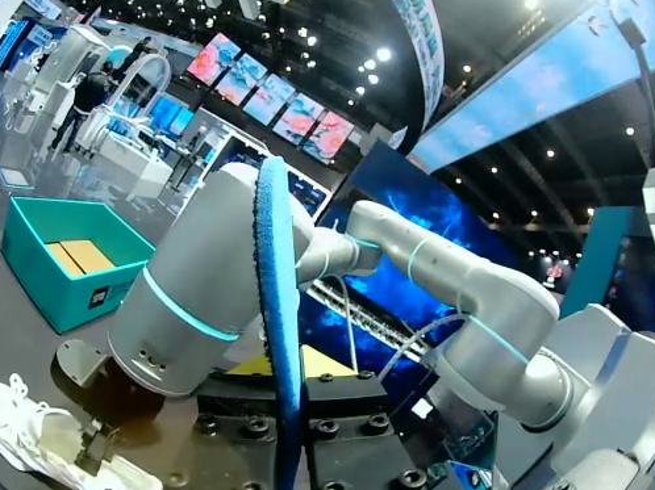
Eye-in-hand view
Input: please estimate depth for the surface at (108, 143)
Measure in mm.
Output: 3538 mm, roughly.
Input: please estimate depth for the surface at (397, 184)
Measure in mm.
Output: 2188 mm, roughly.
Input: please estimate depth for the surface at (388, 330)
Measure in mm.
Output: 2364 mm, roughly.
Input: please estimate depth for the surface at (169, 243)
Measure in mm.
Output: 165 mm, roughly.
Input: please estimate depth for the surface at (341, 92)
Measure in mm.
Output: 5919 mm, roughly.
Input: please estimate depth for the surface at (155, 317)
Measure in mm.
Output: 154 mm, roughly.
